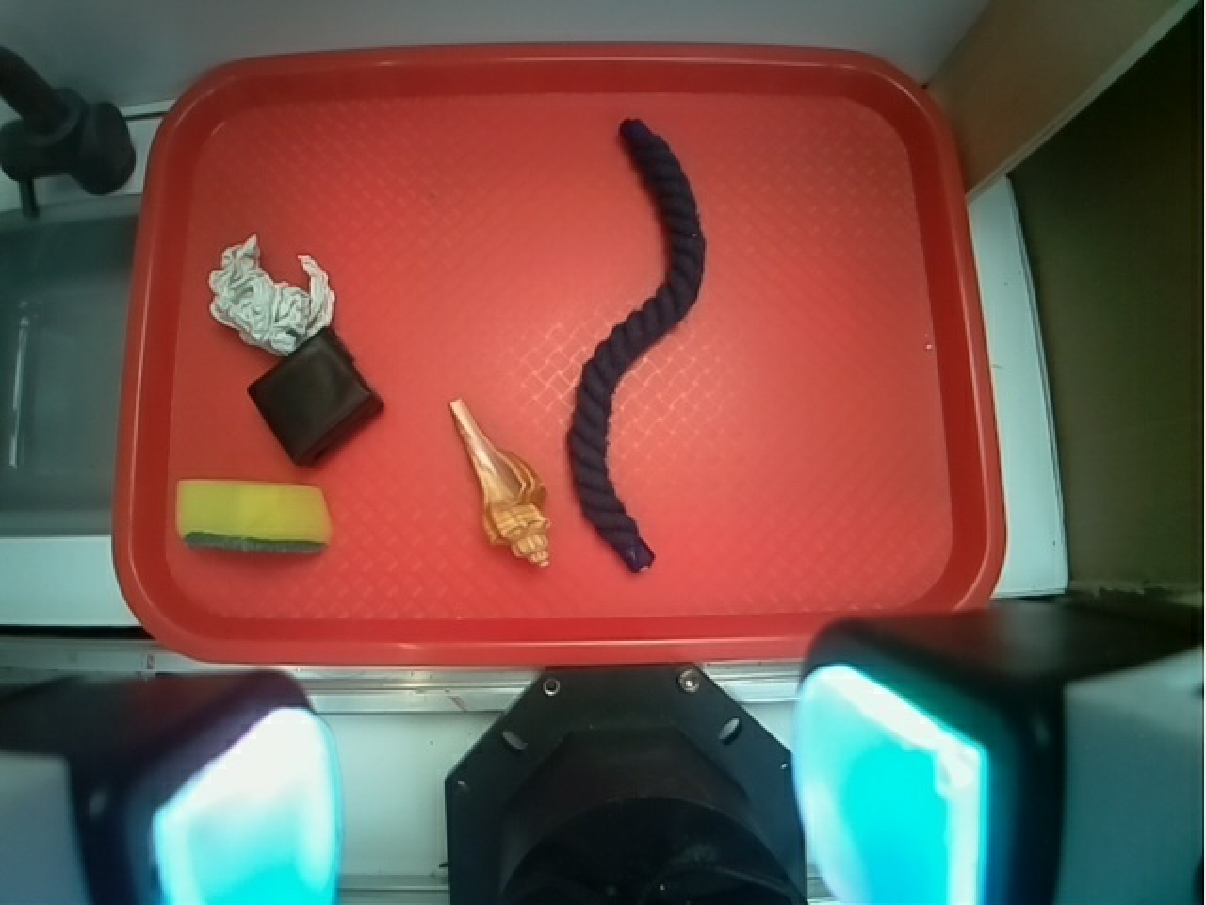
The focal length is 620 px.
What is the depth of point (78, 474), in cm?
29.5
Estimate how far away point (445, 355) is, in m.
0.29
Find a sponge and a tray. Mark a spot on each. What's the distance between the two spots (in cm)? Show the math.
Sponge: at (249, 517), depth ≈ 24.8 cm
Tray: at (805, 442), depth ≈ 29.2 cm
Offset across the image ≈ 24.3 cm
Depth offset = 29.2 − 24.8 = 4.4 cm
Total distance = √(offset across the image² + depth offset²) = √(24.3² + 4.4²) = 24.7 cm
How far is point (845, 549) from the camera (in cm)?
28.6
